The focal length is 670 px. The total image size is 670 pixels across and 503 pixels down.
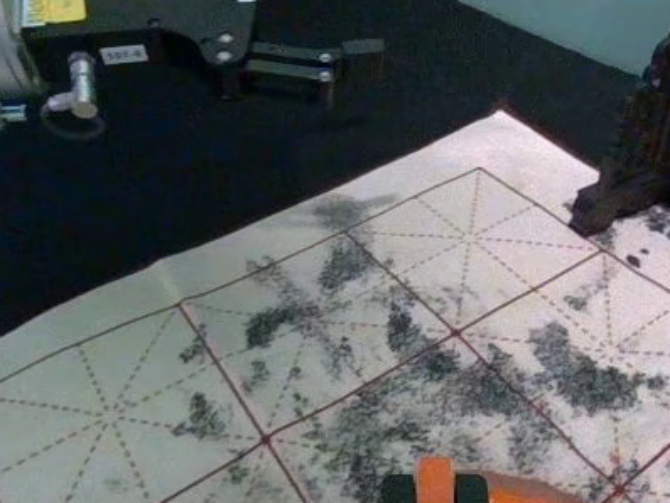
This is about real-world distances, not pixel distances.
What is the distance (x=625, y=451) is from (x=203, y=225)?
25.8 cm

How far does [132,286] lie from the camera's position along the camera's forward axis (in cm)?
36.0

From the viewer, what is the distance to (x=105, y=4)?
11.51 inches

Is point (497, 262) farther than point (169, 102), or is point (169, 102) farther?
point (169, 102)

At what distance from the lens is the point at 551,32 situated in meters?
0.530

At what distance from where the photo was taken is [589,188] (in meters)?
0.340

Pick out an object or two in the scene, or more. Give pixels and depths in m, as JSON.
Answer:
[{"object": "block", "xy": [436, 486], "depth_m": 0.158}]

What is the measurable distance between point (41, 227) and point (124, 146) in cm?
9.0

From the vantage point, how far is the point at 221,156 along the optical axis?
0.449 m

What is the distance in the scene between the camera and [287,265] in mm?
358

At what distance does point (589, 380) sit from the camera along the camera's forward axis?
275 mm

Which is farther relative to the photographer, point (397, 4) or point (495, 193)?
point (397, 4)

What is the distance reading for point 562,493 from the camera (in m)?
0.222

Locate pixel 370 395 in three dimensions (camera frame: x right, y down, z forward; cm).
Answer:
(1.6, 6.3, 28.5)

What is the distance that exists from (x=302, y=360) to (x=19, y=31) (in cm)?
18.0

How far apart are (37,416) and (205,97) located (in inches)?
11.35

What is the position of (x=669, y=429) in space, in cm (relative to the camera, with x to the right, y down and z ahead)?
(13.3, 7.1, 24.9)

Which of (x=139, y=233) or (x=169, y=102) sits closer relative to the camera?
(x=139, y=233)
